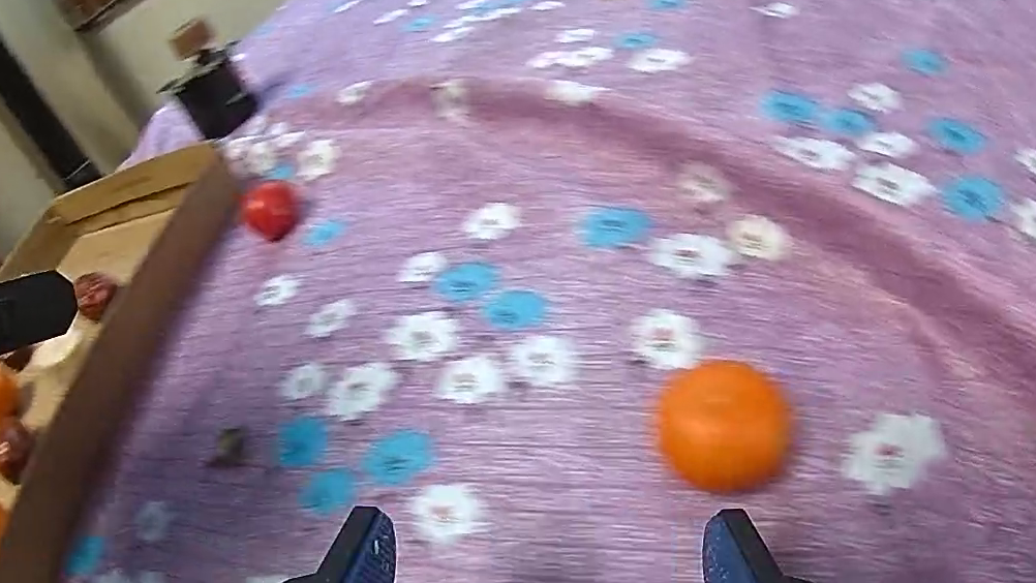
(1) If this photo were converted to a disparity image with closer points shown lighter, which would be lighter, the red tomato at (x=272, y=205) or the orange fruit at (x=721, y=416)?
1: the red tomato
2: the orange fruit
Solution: 2: the orange fruit
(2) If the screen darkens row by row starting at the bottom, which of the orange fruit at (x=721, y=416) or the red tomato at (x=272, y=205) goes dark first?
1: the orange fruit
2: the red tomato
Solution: 1: the orange fruit
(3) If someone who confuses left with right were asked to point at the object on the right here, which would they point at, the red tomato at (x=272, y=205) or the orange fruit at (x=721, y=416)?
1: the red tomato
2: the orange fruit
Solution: 1: the red tomato
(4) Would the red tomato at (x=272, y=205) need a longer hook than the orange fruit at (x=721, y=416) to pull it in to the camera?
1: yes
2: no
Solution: 1: yes
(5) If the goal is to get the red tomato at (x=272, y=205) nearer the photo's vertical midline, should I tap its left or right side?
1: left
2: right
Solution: 1: left
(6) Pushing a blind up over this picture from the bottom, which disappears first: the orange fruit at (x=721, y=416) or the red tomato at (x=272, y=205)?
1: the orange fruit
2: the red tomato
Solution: 1: the orange fruit
